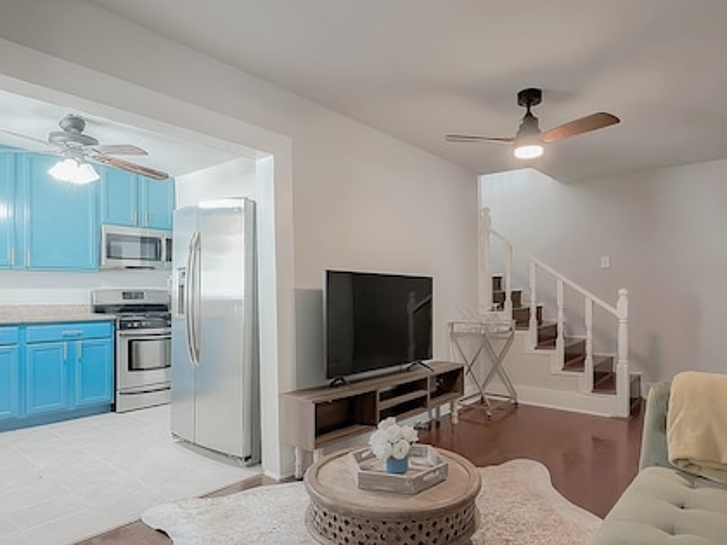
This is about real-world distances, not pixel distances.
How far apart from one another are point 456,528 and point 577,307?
4461mm

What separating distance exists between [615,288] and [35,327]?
19.2ft

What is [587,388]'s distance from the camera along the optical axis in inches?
181

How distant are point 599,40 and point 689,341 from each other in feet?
12.7

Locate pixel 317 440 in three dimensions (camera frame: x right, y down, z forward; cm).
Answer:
(-28, 104, 291)

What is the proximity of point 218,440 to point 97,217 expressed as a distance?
269cm

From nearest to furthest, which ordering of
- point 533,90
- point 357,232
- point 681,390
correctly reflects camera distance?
1. point 681,390
2. point 533,90
3. point 357,232

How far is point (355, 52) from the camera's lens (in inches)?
104

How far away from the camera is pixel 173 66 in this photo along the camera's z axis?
8.31 ft

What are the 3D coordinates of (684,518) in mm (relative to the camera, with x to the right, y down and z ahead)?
(1006, 772, 1459)

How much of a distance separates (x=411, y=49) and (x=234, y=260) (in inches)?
68.9

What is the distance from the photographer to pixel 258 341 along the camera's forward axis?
10.8ft

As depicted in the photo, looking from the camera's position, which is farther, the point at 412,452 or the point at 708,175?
the point at 708,175

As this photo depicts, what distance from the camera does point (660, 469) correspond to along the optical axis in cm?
184

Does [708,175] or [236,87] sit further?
[708,175]

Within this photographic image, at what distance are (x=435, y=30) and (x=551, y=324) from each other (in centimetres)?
401

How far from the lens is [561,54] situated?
8.72ft

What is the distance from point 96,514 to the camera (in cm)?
248

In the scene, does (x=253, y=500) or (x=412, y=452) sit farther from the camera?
(x=253, y=500)

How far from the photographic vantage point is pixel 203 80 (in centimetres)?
266

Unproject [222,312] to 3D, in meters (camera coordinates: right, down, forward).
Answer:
(-1.00, 0.29, 3.40)

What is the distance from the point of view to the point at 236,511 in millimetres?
2480

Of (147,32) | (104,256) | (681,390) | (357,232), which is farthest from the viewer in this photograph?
(104,256)
